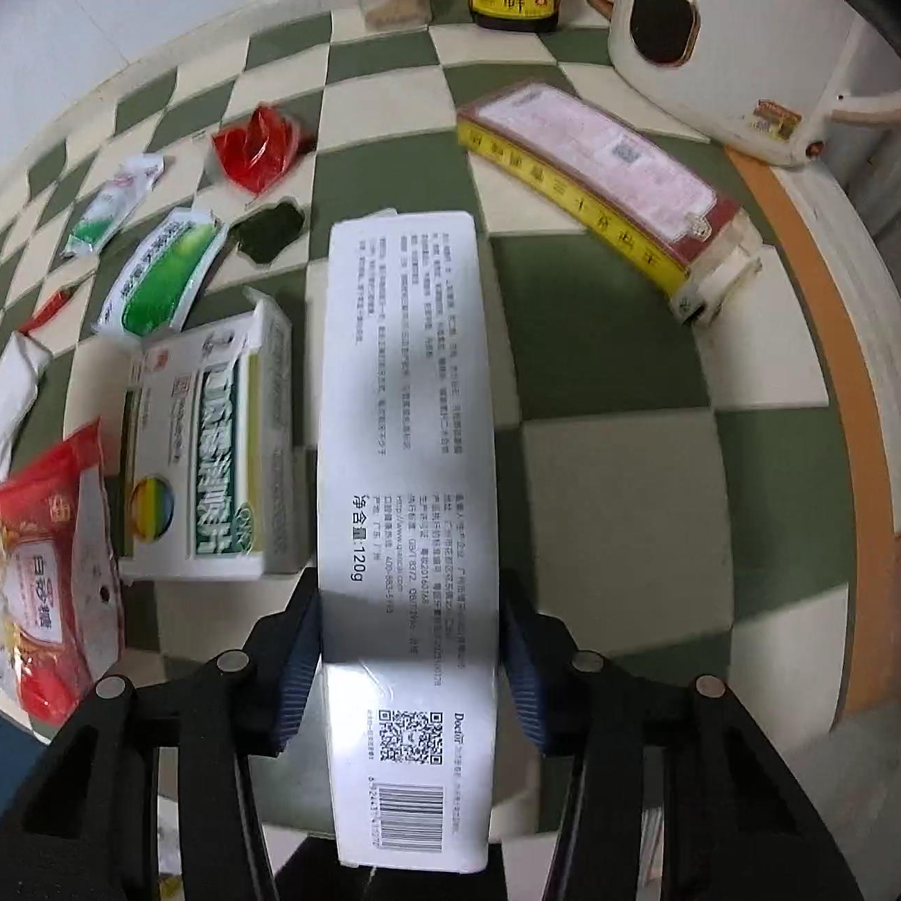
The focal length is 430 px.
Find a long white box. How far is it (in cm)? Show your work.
Pixel: (406, 443)
Endpoints: (317, 542), (497, 542)
Span in the image = 497 − 317 = 180 px
Physical span ≈ 4.4 cm
Distance from the camera = focal length × physical span ÷ span in the image = 430 × 4.4 ÷ 180 = 10.5 cm
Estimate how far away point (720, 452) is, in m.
0.12
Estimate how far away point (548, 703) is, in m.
0.07
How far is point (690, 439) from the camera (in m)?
0.13
